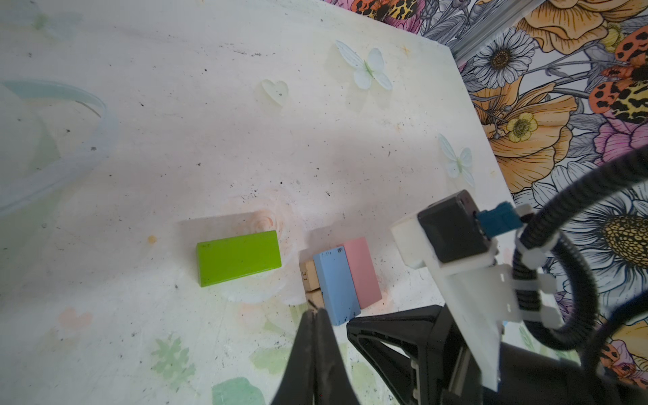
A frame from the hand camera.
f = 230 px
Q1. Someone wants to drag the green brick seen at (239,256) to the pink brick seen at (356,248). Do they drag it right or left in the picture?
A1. Right

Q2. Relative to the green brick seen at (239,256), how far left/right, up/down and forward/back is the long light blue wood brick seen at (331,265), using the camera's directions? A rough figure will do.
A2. Right 7 centimetres, down 2 centimetres and forward 4 centimetres

